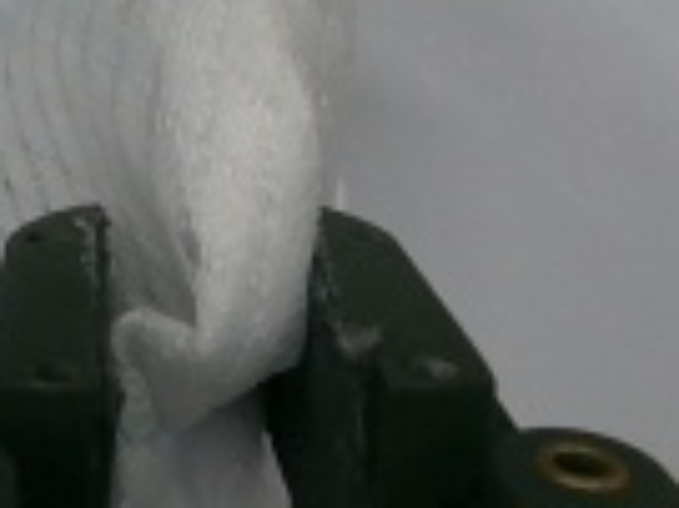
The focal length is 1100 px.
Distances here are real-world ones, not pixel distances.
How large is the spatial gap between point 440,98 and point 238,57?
4.53 inches

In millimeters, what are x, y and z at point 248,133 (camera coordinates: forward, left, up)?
(114, 10, 13)

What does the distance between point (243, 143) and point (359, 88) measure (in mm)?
125

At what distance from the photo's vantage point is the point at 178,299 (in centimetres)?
11.0

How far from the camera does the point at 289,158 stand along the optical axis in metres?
0.111

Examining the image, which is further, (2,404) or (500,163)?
(500,163)

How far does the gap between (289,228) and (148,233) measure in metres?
0.021

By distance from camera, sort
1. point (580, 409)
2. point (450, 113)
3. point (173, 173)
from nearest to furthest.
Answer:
point (173, 173) < point (580, 409) < point (450, 113)

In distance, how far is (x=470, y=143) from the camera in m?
0.227

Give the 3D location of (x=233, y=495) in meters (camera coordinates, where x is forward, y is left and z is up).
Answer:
(0.106, 0.010, -0.023)

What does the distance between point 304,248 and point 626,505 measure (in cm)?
4.0

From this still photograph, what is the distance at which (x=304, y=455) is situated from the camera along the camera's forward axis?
3.71 inches

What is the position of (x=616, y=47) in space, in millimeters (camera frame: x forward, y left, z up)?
(237, -54, 42)

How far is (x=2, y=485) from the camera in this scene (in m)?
0.068

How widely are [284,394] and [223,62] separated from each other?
1.57 inches

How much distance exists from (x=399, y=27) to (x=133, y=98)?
123 mm

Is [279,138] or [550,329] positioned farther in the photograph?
[550,329]

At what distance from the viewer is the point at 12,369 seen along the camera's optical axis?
76 mm

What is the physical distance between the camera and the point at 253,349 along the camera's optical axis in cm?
9.7

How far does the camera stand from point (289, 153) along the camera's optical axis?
0.112 meters

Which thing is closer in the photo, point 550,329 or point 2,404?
point 2,404

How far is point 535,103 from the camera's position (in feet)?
0.757

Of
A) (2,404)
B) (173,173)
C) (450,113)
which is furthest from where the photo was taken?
(450,113)
